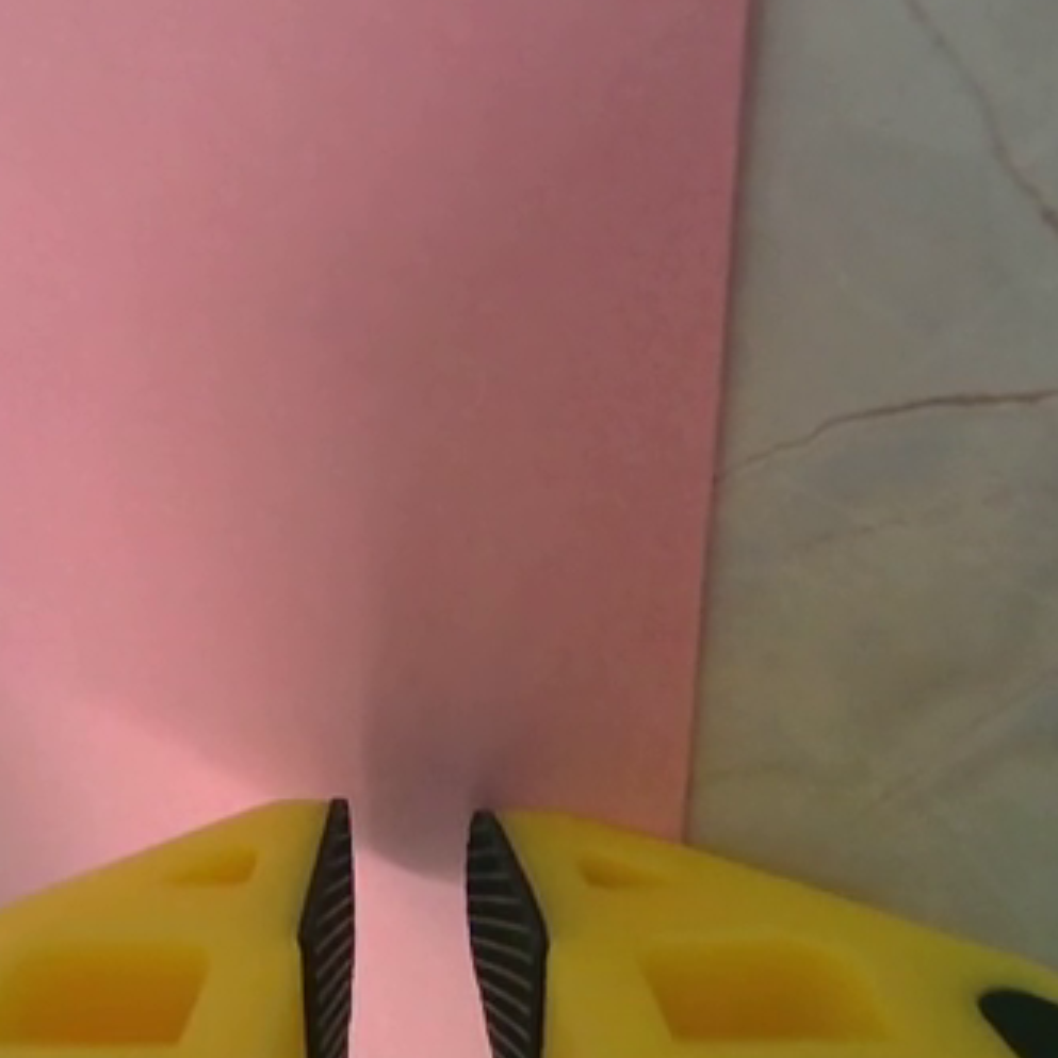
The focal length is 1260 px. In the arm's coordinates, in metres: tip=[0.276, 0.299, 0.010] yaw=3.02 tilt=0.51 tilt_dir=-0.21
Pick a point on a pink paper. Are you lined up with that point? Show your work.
Pink paper: pixel (186, 39)
Spot straight below the gripper: (436, 844)
Error right in the picture: about -0.016 m
Error up in the picture: about 0.057 m
Picture right, in the arm's axes = (cos(yaw), sin(yaw)) = (cos(3.02), sin(3.02)) = (-0.993, 0.121)
Picture up, in the arm's axes = (-sin(yaw), cos(yaw)) = (-0.121, -0.993)
Move = error right * picture right + error up * picture up = -0.016 * (-0.993, 0.121) + 0.057 * (-0.121, -0.993) = (0.009, -0.059) m
New position = tip + move = (0.276, 0.299) + (0.009, -0.059) = (0.285, 0.240) m
Distance to move = sqrt(0.009^2 + (-0.059)^2) = 0.060 m
Lined up (within 0.02 m)? 0.060 >= 0.02, so no
